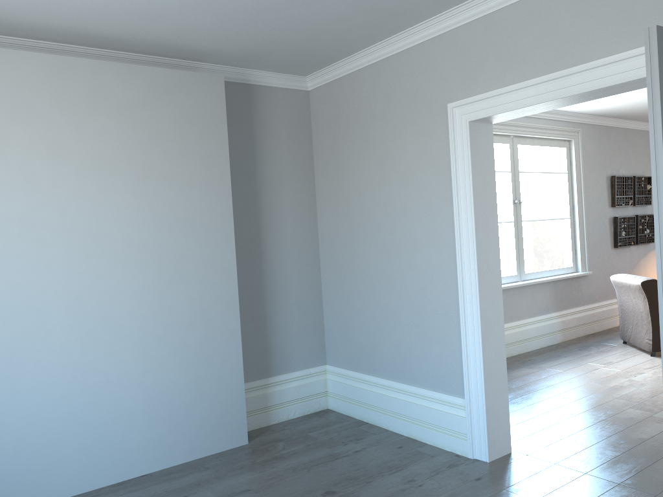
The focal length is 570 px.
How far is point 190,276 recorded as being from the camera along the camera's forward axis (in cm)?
384

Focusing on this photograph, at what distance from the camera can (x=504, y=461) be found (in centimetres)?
349

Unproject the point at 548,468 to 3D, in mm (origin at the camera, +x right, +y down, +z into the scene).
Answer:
(1261, 1305, 3342)

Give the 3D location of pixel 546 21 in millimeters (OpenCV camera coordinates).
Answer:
(1127, -1172, 3014)

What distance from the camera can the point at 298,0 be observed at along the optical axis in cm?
315

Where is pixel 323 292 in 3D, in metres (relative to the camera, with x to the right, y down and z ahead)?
(-0.07, 0.40, 4.80)

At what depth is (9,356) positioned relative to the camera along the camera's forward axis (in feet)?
10.5

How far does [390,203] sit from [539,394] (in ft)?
7.08

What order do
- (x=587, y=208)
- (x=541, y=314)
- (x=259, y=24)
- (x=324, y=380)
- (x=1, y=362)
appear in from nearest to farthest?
1. (x=1, y=362)
2. (x=259, y=24)
3. (x=324, y=380)
4. (x=541, y=314)
5. (x=587, y=208)

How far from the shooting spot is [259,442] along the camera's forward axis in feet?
13.4

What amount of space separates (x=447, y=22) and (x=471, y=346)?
1993 millimetres

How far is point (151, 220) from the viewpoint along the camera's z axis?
12.1 feet

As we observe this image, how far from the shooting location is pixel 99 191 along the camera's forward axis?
351 centimetres

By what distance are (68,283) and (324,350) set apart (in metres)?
2.17

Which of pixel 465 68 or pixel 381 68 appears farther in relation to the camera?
pixel 381 68

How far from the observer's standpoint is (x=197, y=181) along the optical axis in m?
3.89

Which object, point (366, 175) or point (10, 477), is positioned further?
point (366, 175)

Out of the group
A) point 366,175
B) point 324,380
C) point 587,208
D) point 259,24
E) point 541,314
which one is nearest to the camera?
point 259,24

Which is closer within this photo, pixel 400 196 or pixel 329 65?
pixel 400 196

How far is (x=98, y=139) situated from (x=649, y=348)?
215 inches

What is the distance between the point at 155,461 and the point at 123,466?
0.20 metres

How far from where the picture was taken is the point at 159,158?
373 cm

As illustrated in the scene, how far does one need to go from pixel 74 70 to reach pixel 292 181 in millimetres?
1810
